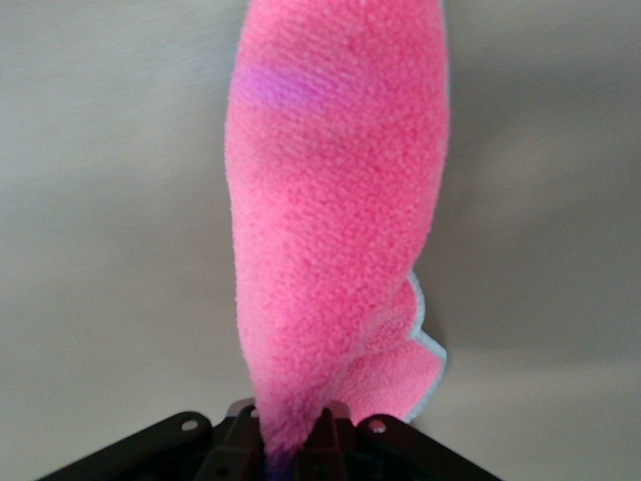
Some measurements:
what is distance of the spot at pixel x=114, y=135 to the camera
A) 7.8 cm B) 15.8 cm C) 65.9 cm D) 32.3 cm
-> B
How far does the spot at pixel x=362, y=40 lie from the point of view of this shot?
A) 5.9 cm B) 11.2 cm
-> B
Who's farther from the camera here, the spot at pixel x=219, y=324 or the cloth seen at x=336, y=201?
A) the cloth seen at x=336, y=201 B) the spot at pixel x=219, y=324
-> B
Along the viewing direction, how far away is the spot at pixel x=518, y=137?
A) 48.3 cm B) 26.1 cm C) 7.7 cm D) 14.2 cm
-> D
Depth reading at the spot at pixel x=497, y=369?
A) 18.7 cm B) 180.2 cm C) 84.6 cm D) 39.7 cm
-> A
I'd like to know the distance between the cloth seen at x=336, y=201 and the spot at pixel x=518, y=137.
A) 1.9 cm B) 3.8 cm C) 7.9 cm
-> C
